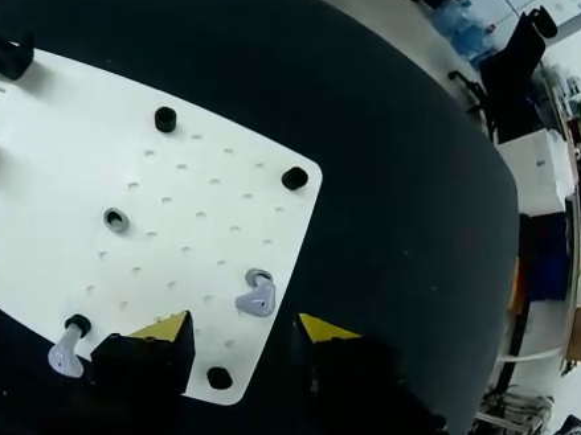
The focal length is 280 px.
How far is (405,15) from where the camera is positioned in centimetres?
171.1

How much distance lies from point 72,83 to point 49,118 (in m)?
0.03

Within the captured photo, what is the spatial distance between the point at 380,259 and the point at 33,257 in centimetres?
22.4

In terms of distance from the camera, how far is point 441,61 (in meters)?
1.77

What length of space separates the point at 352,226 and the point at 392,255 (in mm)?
45

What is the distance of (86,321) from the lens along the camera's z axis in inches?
4.18

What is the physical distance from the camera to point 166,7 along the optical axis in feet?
0.51

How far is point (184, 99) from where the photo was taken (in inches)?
6.03

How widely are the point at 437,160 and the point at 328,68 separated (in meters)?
0.14

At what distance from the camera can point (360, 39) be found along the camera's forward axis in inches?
9.12

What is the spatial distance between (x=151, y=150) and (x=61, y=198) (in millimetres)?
58

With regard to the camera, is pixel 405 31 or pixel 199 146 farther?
pixel 405 31

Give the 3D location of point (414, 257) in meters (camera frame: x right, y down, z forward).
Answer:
(0.105, 0.033, 0.216)

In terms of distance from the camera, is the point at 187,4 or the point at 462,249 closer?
the point at 187,4

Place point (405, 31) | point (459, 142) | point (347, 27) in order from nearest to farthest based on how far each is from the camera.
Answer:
point (347, 27)
point (459, 142)
point (405, 31)

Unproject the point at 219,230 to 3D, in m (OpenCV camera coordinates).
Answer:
(-0.038, 0.007, 0.145)

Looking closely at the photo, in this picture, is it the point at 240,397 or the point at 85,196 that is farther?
the point at 240,397

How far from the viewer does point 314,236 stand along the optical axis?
0.18 m

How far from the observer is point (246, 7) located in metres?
0.18

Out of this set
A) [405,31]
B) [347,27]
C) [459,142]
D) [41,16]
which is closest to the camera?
[41,16]

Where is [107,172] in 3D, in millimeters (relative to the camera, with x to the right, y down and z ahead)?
(-95, -24, 123)

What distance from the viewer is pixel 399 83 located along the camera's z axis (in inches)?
9.52

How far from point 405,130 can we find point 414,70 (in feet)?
0.32
